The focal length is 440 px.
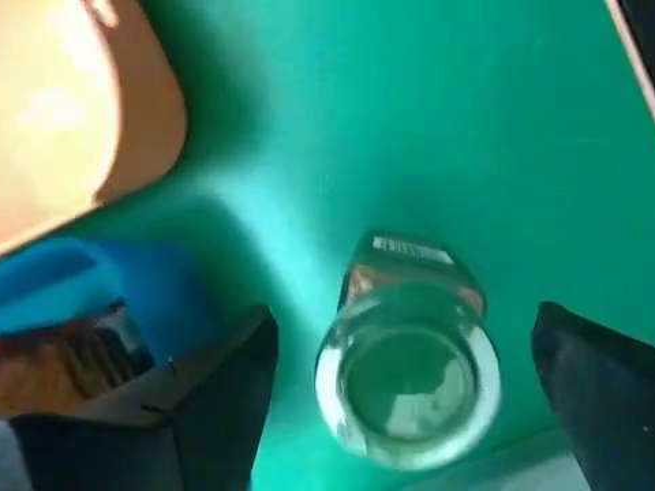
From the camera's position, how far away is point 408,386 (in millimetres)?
101

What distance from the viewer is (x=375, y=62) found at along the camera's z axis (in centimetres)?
19.6

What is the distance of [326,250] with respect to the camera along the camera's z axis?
212 mm

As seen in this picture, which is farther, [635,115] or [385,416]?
[635,115]

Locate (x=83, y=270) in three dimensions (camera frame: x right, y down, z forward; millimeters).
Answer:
(-120, 13, 228)

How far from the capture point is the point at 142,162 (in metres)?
0.160

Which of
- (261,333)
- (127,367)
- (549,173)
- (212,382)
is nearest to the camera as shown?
(212,382)

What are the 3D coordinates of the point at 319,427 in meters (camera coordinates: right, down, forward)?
(-0.004, 0.094, 0.227)

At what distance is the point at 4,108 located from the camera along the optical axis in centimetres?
21.6

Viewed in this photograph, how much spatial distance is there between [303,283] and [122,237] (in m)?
0.091

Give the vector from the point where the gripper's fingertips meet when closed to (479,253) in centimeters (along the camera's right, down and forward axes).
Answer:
(5.3, -1.7, 9.5)

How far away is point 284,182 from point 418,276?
0.334ft

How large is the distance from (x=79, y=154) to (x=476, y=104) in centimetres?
18.5

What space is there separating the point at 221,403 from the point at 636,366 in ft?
0.221

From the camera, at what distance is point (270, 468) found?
23.3cm

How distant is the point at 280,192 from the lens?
21.0 cm

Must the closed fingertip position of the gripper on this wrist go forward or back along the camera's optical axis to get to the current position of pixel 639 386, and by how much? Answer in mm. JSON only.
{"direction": "back", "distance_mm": 44}

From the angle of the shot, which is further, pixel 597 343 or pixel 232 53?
pixel 232 53

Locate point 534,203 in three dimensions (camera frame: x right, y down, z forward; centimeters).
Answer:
(9.6, -1.9, 19.7)

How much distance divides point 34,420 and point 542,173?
0.668 ft

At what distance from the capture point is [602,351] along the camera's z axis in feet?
0.240

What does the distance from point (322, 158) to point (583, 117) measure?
0.119 m

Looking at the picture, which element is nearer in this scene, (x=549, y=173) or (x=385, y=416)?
(x=385, y=416)

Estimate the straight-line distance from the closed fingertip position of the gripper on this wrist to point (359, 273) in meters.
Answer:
0.026

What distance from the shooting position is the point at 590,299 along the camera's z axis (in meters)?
0.200

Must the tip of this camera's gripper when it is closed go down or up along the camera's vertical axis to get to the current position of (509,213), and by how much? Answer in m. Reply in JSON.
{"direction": "up", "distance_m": 0.035}

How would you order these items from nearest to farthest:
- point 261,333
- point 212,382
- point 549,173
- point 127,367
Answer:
point 212,382
point 261,333
point 127,367
point 549,173
